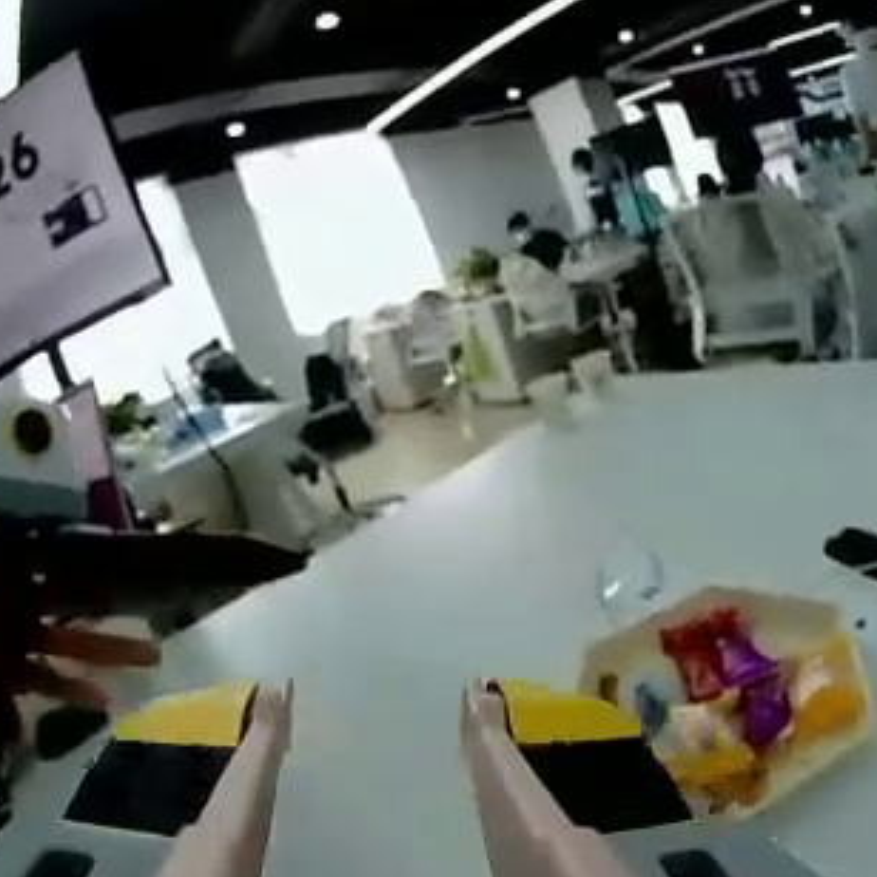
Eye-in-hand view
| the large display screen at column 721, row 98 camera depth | 213.3 cm |
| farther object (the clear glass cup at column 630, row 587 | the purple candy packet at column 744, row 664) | the clear glass cup |
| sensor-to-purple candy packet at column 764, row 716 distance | 26.9 cm |
